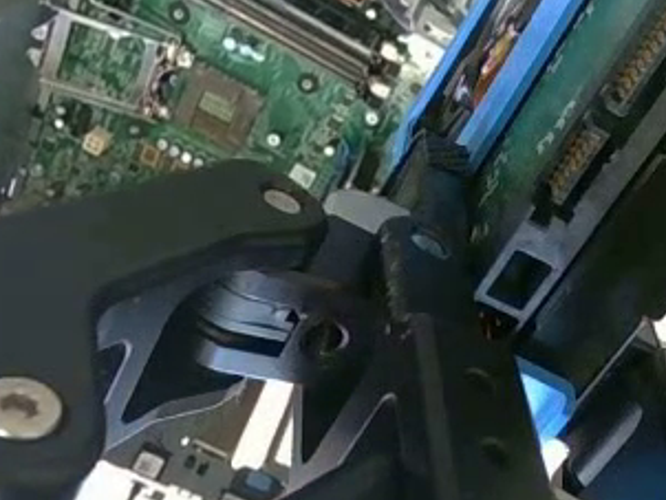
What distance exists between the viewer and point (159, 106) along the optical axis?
0.500 meters

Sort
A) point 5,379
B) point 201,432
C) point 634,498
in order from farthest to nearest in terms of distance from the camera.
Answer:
1. point 201,432
2. point 634,498
3. point 5,379

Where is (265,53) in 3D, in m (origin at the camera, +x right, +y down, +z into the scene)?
(-0.034, -0.104, 0.475)

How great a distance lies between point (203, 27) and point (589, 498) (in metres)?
0.399

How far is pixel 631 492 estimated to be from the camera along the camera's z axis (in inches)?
4.33

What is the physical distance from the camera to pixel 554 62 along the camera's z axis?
0.456 feet

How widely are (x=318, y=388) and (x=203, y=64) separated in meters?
0.389

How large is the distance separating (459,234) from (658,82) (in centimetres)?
3.9

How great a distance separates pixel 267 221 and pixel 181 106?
0.402m

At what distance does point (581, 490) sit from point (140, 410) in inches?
2.50

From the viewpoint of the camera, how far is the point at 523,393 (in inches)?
3.72

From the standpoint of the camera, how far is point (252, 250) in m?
0.107

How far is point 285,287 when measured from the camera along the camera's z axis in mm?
112

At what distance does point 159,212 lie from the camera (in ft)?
0.336

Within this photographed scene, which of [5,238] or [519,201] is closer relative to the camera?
[5,238]

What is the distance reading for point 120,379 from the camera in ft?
0.325

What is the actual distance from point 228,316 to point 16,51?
39.3 cm

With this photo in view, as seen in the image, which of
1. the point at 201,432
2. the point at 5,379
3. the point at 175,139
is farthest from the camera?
the point at 175,139

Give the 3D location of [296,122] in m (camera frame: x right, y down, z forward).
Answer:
(-0.019, -0.070, 0.490)

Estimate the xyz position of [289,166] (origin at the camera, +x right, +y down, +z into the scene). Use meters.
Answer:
(-0.023, -0.047, 0.505)

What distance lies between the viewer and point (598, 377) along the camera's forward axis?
0.422ft

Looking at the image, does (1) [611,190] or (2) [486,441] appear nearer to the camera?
(2) [486,441]

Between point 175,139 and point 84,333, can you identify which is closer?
point 84,333
